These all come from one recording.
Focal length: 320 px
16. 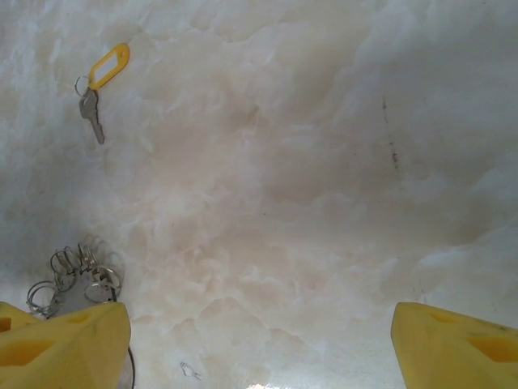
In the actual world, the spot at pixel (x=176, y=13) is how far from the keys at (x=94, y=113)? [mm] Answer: 107 millimeters
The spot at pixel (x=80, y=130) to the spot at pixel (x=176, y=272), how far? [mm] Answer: 161 millimeters
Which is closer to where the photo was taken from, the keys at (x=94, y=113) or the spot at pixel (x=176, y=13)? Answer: the spot at pixel (x=176, y=13)
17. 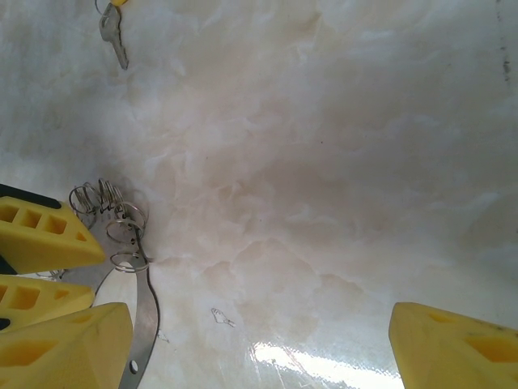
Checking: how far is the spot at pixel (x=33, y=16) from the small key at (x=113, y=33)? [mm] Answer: 146 millimeters
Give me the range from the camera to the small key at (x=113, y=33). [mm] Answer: 232 millimeters
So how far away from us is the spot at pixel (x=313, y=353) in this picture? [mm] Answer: 143 millimeters
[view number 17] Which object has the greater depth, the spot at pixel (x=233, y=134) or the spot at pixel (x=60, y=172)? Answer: the spot at pixel (x=60, y=172)
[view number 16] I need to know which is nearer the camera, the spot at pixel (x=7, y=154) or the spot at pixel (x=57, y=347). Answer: the spot at pixel (x=57, y=347)
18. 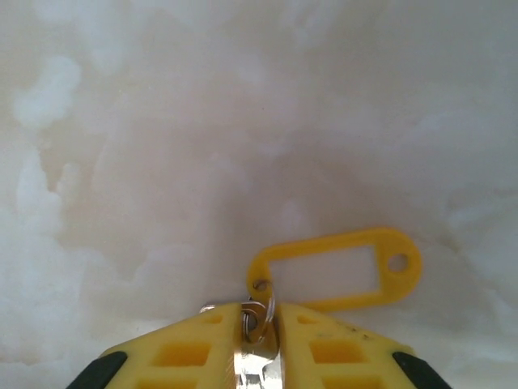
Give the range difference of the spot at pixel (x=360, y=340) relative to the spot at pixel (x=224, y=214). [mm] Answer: -25 millimeters
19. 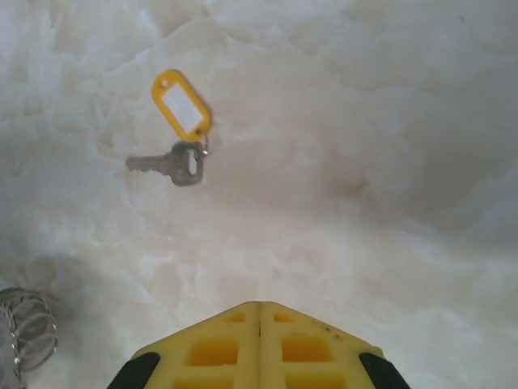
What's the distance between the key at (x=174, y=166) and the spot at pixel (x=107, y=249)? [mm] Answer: 70 millimeters
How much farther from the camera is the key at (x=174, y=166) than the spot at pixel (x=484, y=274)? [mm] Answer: 51 millimeters
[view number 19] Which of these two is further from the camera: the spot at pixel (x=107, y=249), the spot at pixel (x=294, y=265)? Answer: the spot at pixel (x=107, y=249)
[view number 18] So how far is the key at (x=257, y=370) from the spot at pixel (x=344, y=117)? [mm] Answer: 79 millimeters
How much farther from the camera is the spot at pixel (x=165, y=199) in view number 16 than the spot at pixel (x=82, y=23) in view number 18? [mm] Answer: 116 millimeters
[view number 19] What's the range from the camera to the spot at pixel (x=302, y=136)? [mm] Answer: 161 millimeters
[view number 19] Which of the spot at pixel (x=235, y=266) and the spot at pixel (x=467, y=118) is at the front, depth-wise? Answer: the spot at pixel (x=467, y=118)
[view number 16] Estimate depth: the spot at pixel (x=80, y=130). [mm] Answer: 270 millimeters
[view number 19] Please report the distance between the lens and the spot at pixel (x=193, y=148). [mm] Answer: 181 millimeters
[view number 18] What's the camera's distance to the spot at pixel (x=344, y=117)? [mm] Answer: 87 millimeters
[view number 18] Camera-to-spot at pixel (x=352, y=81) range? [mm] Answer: 86 millimeters
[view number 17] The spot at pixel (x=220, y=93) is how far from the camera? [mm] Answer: 175 millimeters
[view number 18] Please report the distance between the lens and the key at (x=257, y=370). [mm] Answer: 97 millimeters
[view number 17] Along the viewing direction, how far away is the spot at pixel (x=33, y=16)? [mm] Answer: 306 millimeters
